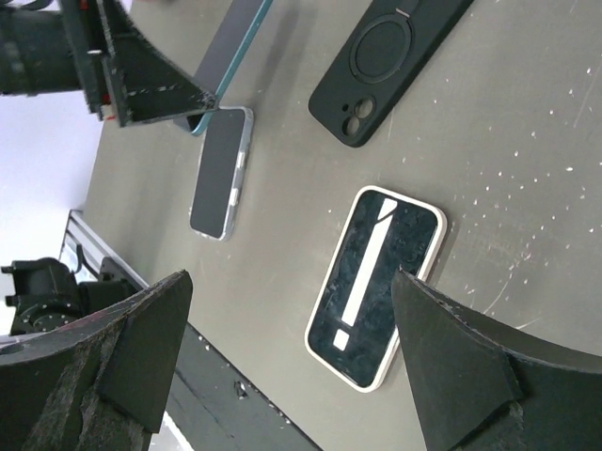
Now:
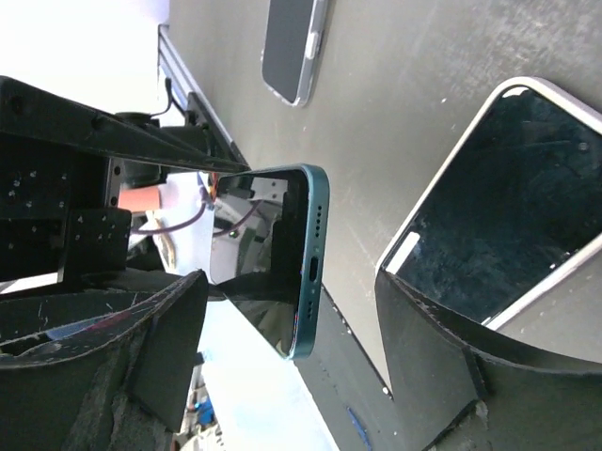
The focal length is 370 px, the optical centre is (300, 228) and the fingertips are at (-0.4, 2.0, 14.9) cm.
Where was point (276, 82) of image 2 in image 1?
[203, 227]
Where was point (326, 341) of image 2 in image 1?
[261, 434]
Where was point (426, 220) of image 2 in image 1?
[335, 284]
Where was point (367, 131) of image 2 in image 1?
[281, 244]
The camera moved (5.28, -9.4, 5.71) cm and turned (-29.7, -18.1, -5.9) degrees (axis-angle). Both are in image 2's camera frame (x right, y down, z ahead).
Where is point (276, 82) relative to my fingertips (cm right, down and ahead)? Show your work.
In image 1: (203, 227)
Lens distortion: small
Corrected for the turn = (203, 227) rotated by (29.7, 18.1, 5.9) degrees = (331, 13)
Parallax in y = 13 - 82 = -69 px
Pixels from centre = 13 - 228 = -215 px
Depth = (focal length * move down - pixels from centre * move ahead) / parallax = (370 * (-9.4) - (-215) * 5.71) / (-69) = (-3478 - (-1227.65)) / (-69) = -2250.35 / (-69) = 32.6 cm
Right of the camera ~ -2.2 cm
Down from the camera ~ -13.0 cm
Offset = (right, down, depth) - fingertips = (-2.2, -13.0, 32.6) - (-0.4, 2.0, 14.9) = (-1.8, -15.0, 17.7) cm
Would the fingertips close on that exact spot? no
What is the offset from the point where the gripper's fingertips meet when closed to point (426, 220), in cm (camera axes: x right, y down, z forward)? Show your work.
In image 1: (335, 284)
Lens distortion: small
Corrected for the turn = (335, 284) rotated by (29.7, 18.1, 5.9) degrees = (474, 91)
Parallax in y = 91 - 220 = -129 px
Pixels from centre = 91 - 228 = -137 px
Depth = (focal length * move down - pixels from centre * move ahead) / parallax = (370 * (-9.4) - (-137) * 5.71) / (-129) = (-3478 - (-782.27)) / (-129) = -2695.73 / (-129) = 20.9 cm
Right of the camera = (x - centre x) * depth / focal length = (426 - 300) * 20.9 / 370 = 7.1 cm
Down from the camera = (y - centre y) * depth / focal length = (220 - 228) * 20.9 / 370 = -0.5 cm
Offset = (right, down, depth) - fingertips = (7.1, -0.5, 20.9) - (-0.4, 2.0, 14.9) = (7.5, -2.5, 6.0) cm
Would the fingertips close on that exact spot? no
